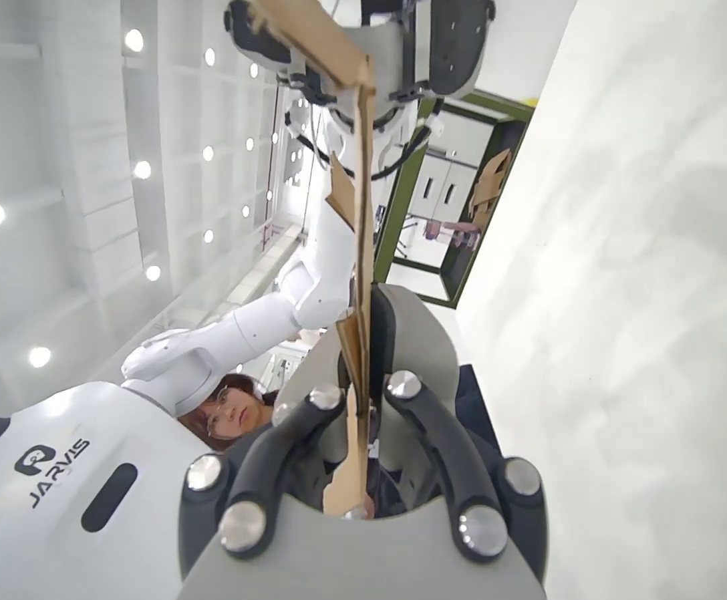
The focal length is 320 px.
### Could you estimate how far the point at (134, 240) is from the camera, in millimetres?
approx. 4653 mm

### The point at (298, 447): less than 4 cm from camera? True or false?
false

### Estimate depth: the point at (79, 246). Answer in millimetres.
approx. 4053 mm

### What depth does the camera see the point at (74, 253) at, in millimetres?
approx. 4068 mm

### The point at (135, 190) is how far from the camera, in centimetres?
approx. 455.4 cm

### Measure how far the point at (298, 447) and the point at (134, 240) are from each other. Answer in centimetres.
approx. 575.2 cm

